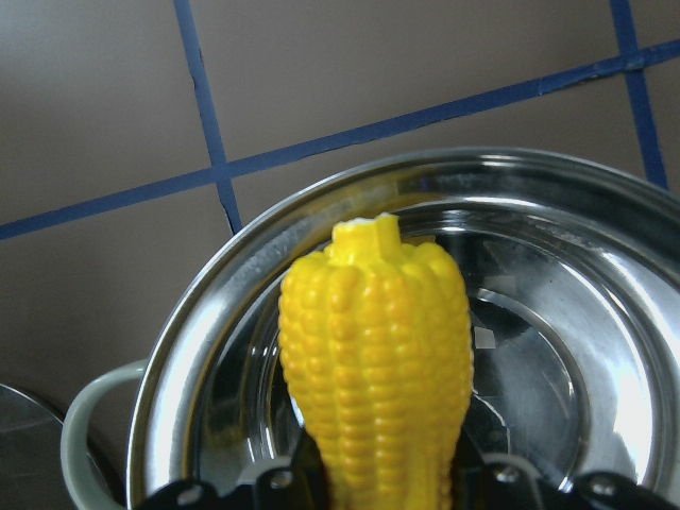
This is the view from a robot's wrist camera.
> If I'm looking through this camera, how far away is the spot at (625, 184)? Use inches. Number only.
5.8
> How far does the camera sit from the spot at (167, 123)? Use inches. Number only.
12.1
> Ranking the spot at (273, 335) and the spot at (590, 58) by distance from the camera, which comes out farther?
spot at (590, 58)
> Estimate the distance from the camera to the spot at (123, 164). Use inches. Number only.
12.4
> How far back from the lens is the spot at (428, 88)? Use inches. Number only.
11.1
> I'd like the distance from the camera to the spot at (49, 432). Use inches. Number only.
13.0
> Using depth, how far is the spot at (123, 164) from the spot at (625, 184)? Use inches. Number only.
11.1
